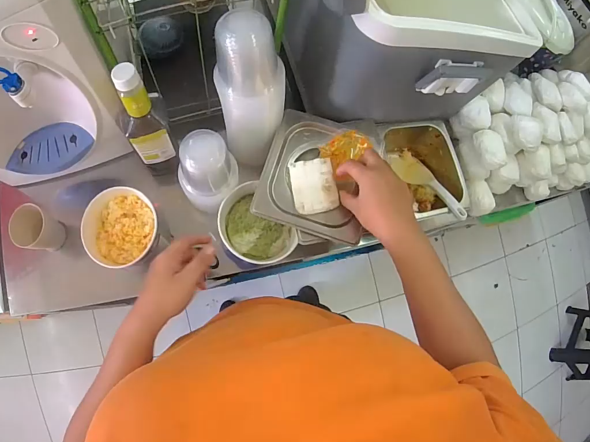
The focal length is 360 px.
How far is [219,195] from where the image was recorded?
1.784ft

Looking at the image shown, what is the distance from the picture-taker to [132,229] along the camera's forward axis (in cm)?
53.8

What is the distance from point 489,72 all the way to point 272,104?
13.04 inches

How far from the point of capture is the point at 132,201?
540 mm

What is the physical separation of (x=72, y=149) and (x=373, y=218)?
473mm

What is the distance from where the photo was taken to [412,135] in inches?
26.21

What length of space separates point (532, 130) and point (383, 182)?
0.42 meters

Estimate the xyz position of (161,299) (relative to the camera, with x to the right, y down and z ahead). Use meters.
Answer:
(-0.150, 0.089, 0.375)

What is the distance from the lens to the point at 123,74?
347 millimetres

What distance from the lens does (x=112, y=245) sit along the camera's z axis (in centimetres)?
52.9

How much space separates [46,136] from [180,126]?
9.64 inches

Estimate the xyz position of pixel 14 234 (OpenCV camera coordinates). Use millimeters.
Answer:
(-464, 17, 457)

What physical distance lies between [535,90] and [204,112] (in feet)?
2.54

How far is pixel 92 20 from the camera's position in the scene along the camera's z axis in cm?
29.6

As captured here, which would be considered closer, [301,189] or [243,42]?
[243,42]

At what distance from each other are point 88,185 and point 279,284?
37.41 inches

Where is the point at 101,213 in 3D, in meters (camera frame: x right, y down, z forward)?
(-0.323, -0.016, 0.534)

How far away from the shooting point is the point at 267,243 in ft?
1.89

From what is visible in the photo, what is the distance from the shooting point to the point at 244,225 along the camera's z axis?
0.56 metres
